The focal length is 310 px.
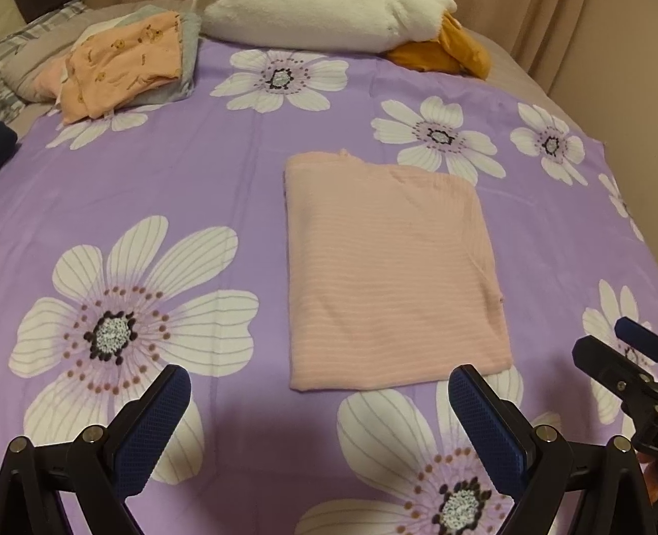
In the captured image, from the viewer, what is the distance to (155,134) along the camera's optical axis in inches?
15.28

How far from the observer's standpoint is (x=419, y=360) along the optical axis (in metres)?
0.222

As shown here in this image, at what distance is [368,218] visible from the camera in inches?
11.10

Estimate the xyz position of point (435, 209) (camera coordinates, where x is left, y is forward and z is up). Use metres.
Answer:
(-0.111, 0.309, 0.060)

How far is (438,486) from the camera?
17.8cm

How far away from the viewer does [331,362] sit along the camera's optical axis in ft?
0.694

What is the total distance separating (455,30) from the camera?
434 millimetres

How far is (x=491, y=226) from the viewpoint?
1.172 feet

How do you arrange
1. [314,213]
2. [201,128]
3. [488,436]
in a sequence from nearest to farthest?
[488,436] < [314,213] < [201,128]

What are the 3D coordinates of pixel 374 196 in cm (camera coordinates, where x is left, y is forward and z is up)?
(-4.5, 30.5, 7.1)

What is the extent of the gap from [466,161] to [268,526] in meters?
0.515

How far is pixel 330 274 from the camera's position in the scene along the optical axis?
0.790 ft

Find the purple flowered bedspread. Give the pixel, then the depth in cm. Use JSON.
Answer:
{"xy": [171, 184], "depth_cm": 32.5}

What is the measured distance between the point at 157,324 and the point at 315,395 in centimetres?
13.8

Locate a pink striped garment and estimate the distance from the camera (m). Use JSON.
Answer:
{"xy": [390, 270], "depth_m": 0.254}

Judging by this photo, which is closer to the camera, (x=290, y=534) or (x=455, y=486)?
(x=290, y=534)

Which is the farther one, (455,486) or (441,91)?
(441,91)

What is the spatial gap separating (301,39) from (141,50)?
1.000 feet

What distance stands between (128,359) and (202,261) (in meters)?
0.109
